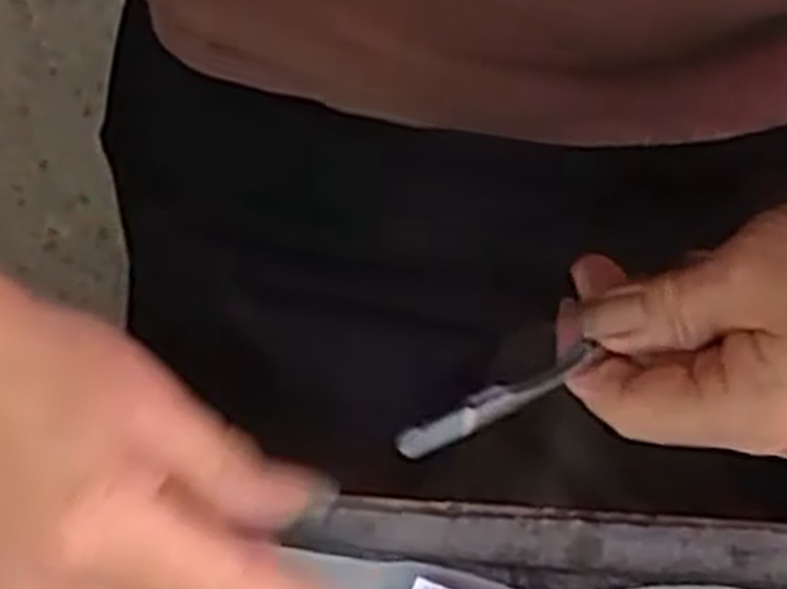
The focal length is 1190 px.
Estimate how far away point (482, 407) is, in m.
0.310
